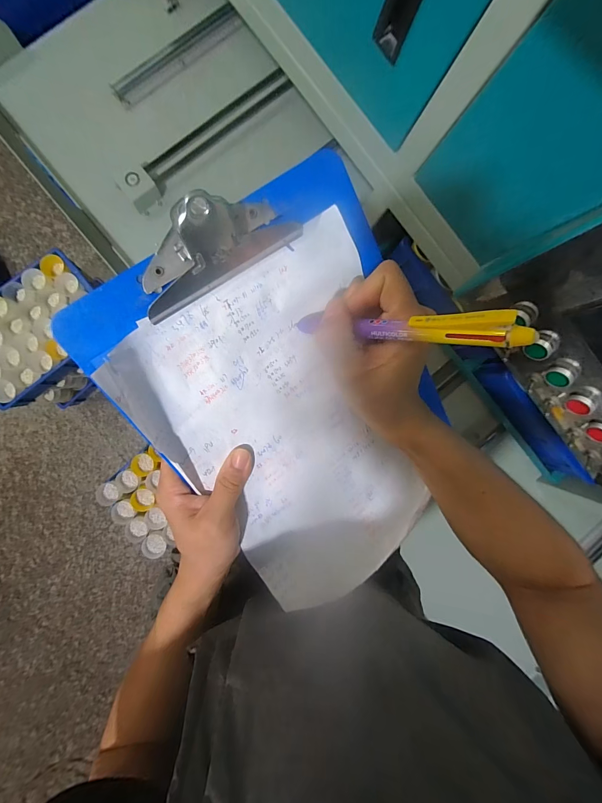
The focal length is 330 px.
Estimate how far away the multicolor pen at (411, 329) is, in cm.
18.9
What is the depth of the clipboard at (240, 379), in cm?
26.0
